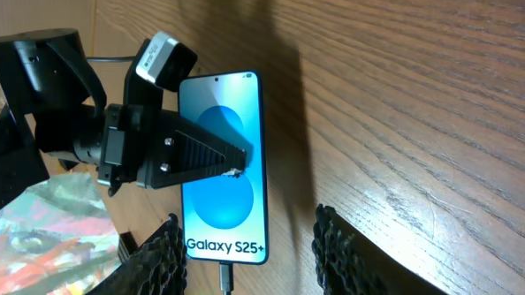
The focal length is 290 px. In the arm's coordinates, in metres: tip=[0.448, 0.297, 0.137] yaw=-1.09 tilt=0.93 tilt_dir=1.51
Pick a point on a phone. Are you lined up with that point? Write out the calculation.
Phone: pixel (223, 199)
Where the gripper would land if lowered straight down: (402, 188)
Offset right in the image ≈ -0.114 m
Offset up in the image ≈ -0.018 m
Image right, in the arm's axes = (cos(yaw), sin(yaw)) = (cos(-1.09), sin(-1.09)) = (0.462, -0.887)
Image up, in the arm's axes = (-sin(yaw), cos(yaw)) = (0.887, 0.462)
Move = offset right * image right + offset up * image up = -0.114 * (0.462, -0.887) + (-0.018) * (0.887, 0.462) = (-0.069, 0.093) m
Target = tip + move = (0.448, 0.297) + (-0.069, 0.093) = (0.379, 0.390) m
Distance to move = sqrt((-0.069)^2 + 0.093^2) = 0.116 m
Lined up (within 0.02 m)? 0.116 >= 0.02, so no
